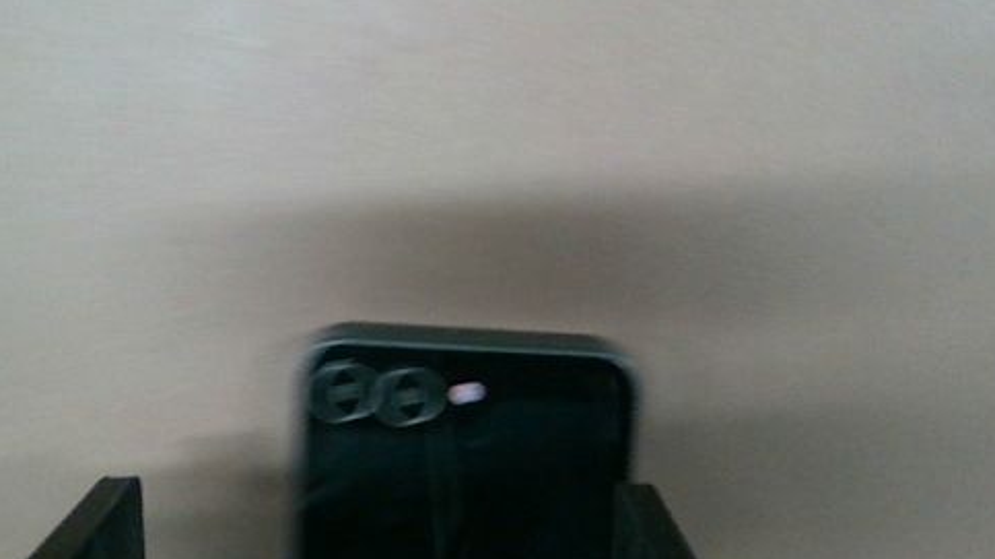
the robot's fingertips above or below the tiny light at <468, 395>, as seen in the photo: Below.
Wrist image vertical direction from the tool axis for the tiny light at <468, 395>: Up.
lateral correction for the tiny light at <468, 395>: 1.8 cm to the right.
